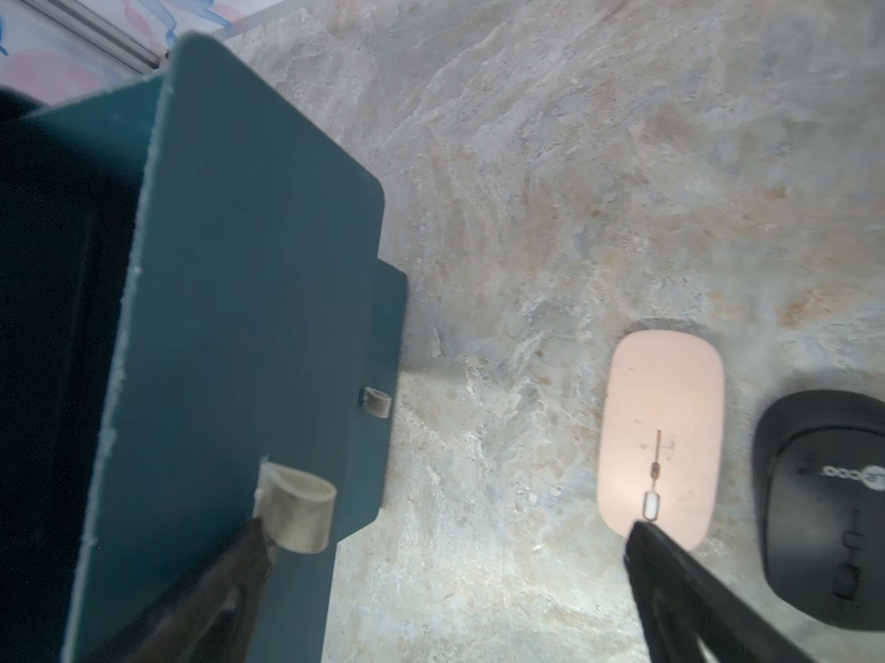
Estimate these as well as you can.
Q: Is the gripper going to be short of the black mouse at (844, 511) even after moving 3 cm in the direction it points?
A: Yes.
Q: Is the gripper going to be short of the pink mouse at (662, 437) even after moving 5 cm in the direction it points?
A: Yes.
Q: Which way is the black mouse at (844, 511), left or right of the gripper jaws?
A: Right.
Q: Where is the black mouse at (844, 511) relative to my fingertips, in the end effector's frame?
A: 16.9 cm right, 5.0 cm down and 5.1 cm forward.
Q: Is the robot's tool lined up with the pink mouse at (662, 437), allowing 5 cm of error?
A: No.
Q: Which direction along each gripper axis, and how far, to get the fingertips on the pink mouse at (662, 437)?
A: 10.9 cm right, 4.7 cm down and 9.2 cm forward.
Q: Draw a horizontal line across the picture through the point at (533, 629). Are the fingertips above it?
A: Yes.
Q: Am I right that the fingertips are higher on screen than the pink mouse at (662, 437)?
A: No.
